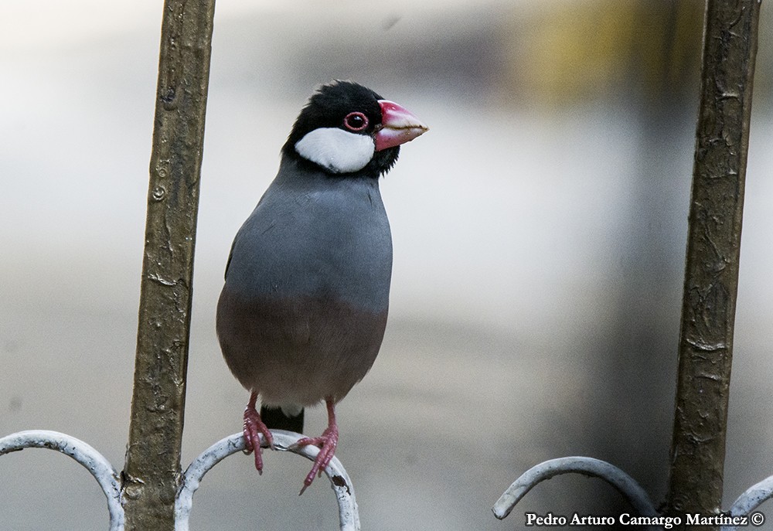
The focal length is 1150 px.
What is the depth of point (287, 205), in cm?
32.5
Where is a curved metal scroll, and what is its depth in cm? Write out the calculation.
Pixel: (575, 468)
Edge pixels: (499, 497), (637, 483)
Size in the image = √((637 - 499)² + (497 - 483)²) = 139 px
True size ≈ 4.0 cm
Depth = focal length × true size / size in the image = 1150 × 4.0 / 139 = 33.1 cm
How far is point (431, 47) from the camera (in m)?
0.371
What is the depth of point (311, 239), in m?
0.321
